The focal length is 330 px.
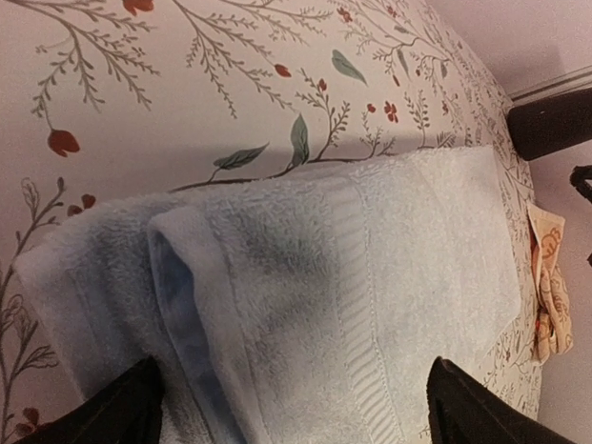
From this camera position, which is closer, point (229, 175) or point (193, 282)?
point (193, 282)

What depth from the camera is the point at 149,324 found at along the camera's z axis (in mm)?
87

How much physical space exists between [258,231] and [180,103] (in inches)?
2.47

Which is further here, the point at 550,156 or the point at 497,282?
the point at 550,156

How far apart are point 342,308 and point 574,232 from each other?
0.622 metres

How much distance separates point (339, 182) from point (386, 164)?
44 mm

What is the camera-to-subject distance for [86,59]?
96 millimetres

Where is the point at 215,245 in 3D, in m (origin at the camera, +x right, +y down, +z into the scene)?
(-0.024, 0.007, 0.095)

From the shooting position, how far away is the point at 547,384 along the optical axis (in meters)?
0.440

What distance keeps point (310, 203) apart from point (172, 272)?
0.177 feet

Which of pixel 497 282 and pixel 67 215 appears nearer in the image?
pixel 67 215

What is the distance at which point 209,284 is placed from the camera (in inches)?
3.60

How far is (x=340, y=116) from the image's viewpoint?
0.176m

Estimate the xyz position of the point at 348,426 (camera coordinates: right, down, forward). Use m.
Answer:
(0.024, 0.093, 0.127)

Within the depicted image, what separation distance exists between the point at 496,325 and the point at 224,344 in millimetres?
243

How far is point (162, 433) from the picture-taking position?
3.46 inches

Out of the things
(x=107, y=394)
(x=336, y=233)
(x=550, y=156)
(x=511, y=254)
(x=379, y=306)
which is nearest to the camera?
(x=107, y=394)

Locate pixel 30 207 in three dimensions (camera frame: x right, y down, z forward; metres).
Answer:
(-0.085, -0.004, 0.080)

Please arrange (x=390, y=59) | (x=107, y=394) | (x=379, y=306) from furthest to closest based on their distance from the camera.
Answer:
1. (x=390, y=59)
2. (x=379, y=306)
3. (x=107, y=394)

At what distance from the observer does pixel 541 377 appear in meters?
0.443

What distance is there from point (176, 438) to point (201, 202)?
0.082m

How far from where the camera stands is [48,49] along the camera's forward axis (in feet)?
0.281

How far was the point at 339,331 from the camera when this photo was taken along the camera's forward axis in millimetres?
128
